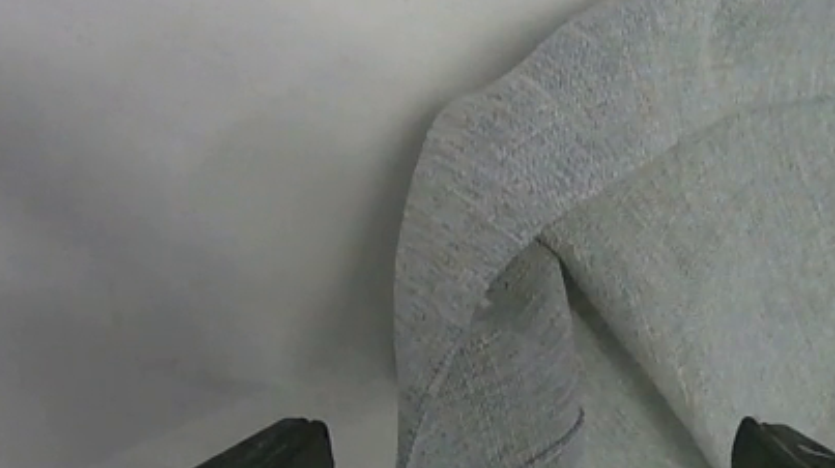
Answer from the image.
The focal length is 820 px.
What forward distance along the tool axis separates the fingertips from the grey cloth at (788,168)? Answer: 11.3 cm
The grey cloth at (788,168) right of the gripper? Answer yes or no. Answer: yes
